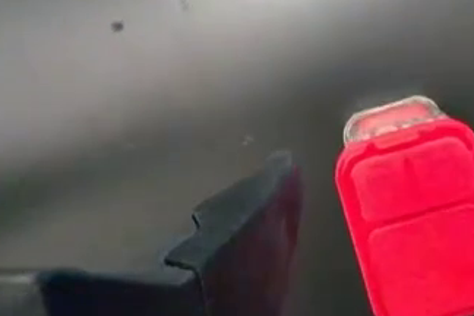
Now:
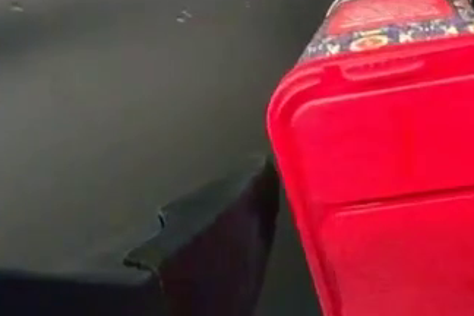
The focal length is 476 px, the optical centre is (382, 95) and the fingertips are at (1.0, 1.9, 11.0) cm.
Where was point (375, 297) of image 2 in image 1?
[402, 286]
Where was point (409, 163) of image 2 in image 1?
[417, 192]
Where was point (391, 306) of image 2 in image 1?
[413, 292]
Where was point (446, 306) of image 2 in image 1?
[447, 288]
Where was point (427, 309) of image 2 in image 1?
[435, 292]
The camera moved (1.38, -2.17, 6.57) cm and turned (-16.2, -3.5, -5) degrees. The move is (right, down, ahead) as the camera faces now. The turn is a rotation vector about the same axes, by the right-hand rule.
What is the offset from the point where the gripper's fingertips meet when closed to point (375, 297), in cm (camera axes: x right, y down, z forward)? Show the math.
Match in image 1: (402, 286)
Lens distortion: small
Corrected for the turn = (402, 286) rotated by (16.2, 3.5, 5) degrees = (419, 145)
Shift in y = 145 - 297 = -152 px
Pixels from centre = 145 - 95 = 50 px
Depth = (focal length × move down - pixels from centre × move ahead) / shift = (476 × (-2.17) - 50 × 6.57) / (-152) = (-1032.92 - 328.5) / (-152) = -1361.42 / (-152) = 9.0 cm
Right of the camera = (x - centre x) × depth / focal length = (375 - 382) × 9.0 / 476 = -0.1 cm
Down from the camera = (y - centre y) × depth / focal length = (297 - 95) × 9.0 / 476 = 3.8 cm
Offset = (right, down, depth) - fingertips = (-0.1, 3.8, 9.0) - (1.0, 1.9, 11.0) = (-1.1, 1.9, -2.0) cm
Between the fingers? maybe
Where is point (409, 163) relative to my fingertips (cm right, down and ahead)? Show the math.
Match in image 1: (417, 192)
Lens distortion: small
Corrected for the turn = (417, 192) rotated by (16.2, 3.5, 5) degrees = (443, 60)
Shift in y = 60 - 163 = -103 px
Pixels from centre = 60 - 95 = -35 px
Depth = (focal length × move down - pixels from centre × move ahead) / shift = (476 × (-2.17) - (-35) × 6.57) / (-103) = (-1032.92 - (-229.95)) / (-103) = -802.97 / (-103) = 7.8 cm
Right of the camera = (x - centre x) × depth / focal length = (409 - 382) × 7.8 / 476 = 0.4 cm
Down from the camera = (y - centre y) × depth / focal length = (163 - 95) × 7.8 / 476 = 1.1 cm
Offset = (right, down, depth) - fingertips = (0.4, 1.1, 7.8) - (1.0, 1.9, 11.0) = (-0.6, -0.8, -3.2) cm
Between the fingers? no
